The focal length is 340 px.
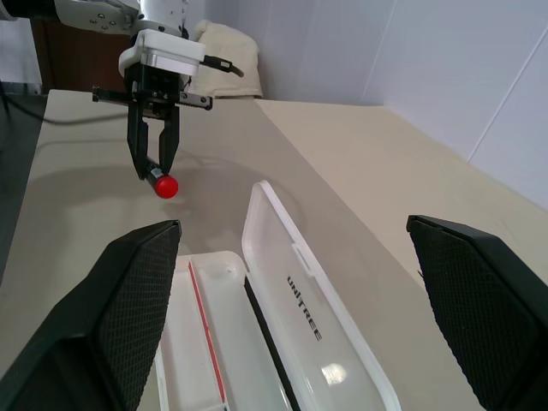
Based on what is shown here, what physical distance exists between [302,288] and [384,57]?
0.836 metres

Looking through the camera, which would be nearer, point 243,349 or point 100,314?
point 100,314

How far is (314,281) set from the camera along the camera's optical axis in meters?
0.214

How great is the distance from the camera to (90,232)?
341 millimetres

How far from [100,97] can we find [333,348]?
0.312 meters

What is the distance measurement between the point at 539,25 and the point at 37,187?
2.681ft

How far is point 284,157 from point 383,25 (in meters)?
0.570

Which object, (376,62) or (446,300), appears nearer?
(446,300)

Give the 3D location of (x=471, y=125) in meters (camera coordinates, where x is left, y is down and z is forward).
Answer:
(-0.431, -0.167, 0.706)

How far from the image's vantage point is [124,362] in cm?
6.4

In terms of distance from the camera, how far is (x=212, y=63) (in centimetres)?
32.2

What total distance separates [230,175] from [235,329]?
251 millimetres

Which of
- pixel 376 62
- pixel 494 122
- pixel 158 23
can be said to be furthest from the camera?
pixel 376 62

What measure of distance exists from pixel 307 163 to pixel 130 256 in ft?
1.662

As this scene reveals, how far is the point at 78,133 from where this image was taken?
0.483m

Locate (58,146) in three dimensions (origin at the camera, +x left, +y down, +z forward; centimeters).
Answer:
(28.0, -7.7, 44.7)

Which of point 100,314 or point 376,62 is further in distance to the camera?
point 376,62

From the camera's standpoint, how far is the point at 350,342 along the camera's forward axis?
18.3 centimetres

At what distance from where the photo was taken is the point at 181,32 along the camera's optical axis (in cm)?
32.6

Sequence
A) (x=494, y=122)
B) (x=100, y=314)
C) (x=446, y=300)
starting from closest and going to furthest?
(x=100, y=314), (x=446, y=300), (x=494, y=122)

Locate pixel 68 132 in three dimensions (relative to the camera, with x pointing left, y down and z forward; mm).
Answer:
(285, -104, 479)

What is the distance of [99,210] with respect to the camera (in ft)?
1.213

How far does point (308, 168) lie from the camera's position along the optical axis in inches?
21.61
